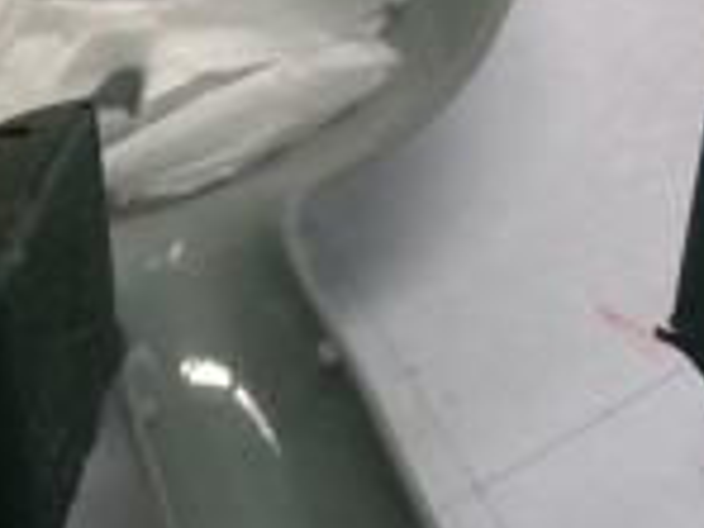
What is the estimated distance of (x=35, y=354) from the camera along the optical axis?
0.268 ft

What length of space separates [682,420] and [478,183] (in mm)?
52

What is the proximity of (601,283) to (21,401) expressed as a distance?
0.391ft

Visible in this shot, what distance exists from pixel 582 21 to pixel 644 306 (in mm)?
62

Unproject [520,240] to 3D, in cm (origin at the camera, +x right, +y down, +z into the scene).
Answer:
(2.9, -0.4, 17.6)

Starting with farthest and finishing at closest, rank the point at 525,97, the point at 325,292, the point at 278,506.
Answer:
the point at 525,97 > the point at 325,292 > the point at 278,506

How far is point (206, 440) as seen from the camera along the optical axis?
137 mm

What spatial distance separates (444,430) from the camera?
0.512ft

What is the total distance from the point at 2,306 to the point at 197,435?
0.064 meters

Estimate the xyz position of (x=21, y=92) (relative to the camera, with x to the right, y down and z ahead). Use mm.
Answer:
(-47, -24, 147)

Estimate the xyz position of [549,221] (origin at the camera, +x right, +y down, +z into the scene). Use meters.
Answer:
(0.034, -0.007, 0.180)

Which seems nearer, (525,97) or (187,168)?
(187,168)

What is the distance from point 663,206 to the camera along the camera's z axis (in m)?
0.187

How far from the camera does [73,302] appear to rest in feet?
0.303

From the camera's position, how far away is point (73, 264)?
9.3cm

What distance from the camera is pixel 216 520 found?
0.135 m

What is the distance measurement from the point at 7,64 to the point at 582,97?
10.4 centimetres

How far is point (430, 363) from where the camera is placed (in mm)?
161

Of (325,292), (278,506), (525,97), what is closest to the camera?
(278,506)

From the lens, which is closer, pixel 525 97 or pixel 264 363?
pixel 264 363

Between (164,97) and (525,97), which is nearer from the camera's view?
(164,97)

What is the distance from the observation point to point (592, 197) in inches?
7.25

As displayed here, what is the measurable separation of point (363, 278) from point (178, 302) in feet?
0.109
